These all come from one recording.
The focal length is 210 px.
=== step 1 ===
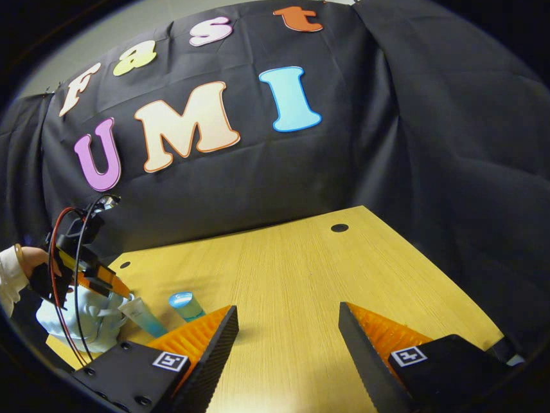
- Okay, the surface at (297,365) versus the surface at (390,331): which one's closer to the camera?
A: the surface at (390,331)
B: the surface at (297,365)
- A
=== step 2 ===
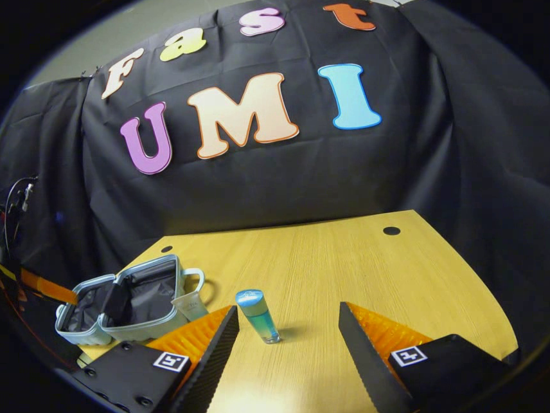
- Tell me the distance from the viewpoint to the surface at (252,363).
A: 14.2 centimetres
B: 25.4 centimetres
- B
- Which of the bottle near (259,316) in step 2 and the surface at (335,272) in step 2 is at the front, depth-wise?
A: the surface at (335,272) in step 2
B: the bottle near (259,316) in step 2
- B
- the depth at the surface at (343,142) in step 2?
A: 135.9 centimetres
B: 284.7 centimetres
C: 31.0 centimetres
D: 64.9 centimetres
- D
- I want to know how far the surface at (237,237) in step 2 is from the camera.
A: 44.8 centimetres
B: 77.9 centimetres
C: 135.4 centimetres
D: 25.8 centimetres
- B
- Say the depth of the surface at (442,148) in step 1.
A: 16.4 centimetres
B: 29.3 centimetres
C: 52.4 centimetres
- C
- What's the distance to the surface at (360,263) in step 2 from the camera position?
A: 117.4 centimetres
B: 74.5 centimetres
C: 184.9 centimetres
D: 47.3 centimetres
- D
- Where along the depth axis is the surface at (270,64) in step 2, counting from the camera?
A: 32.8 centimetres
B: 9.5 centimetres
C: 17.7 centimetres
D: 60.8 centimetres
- D
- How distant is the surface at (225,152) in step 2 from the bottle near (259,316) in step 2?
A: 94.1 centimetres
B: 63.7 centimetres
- B
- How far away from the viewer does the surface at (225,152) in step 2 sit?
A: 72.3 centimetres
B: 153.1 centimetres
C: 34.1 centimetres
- A
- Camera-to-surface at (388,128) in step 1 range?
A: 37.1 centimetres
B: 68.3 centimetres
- B
